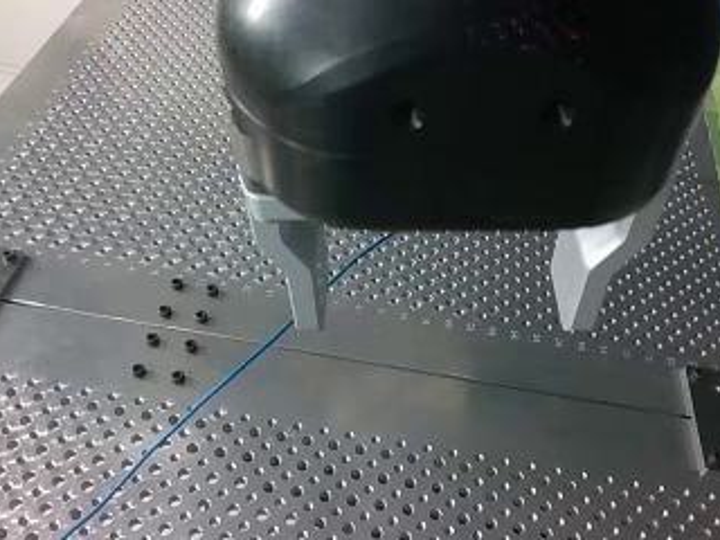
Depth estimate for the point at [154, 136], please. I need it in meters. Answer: Maybe 0.726 m.
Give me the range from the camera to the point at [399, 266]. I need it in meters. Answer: About 0.638 m.
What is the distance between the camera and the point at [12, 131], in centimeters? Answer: It's 70.9 cm away.
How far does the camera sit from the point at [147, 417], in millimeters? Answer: 515 mm from the camera.
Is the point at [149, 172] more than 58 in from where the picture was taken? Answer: Nope.
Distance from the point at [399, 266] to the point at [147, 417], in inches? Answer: Straight line: 10.1 in.
